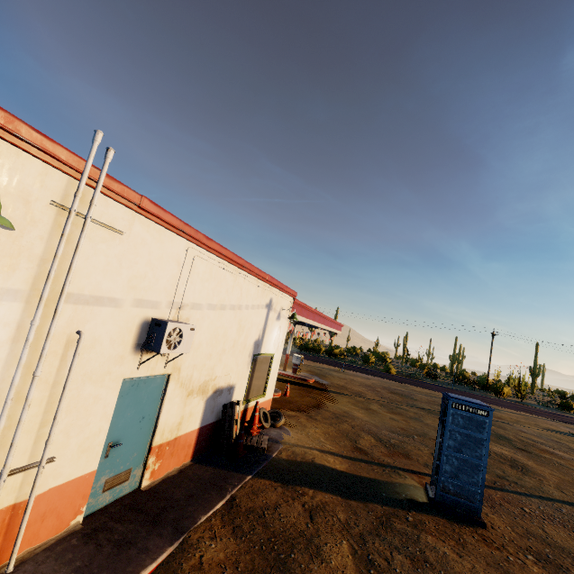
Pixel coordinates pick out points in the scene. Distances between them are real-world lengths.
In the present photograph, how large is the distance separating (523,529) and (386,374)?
2937 cm

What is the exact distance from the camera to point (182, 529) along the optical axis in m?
4.73

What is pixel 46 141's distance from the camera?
3206 mm

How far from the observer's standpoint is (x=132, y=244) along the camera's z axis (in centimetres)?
451

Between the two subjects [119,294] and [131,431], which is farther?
[131,431]

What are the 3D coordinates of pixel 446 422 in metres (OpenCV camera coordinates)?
(4.11, 3.49, 7.40)

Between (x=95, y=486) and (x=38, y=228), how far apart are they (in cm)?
409

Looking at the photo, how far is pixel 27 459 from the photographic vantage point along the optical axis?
3.59 metres

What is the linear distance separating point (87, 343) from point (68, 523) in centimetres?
270

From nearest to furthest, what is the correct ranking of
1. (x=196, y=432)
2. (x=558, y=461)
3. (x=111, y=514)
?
(x=111, y=514) → (x=196, y=432) → (x=558, y=461)

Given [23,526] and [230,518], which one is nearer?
[23,526]

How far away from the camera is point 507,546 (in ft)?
20.4

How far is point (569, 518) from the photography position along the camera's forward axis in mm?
8065

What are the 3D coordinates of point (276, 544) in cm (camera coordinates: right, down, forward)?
(-18, 436, 486)

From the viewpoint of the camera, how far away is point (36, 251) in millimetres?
3350

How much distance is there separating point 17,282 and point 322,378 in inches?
910

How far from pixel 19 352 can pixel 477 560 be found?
27.6 ft

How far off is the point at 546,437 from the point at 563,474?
7521 mm

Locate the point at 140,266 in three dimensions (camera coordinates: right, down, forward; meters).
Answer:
(-2.38, -0.33, 4.69)

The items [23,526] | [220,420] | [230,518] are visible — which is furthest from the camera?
[220,420]

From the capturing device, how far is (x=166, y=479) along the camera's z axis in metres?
5.95

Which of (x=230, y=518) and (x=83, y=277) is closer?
(x=83, y=277)

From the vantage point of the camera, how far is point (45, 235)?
3407 millimetres
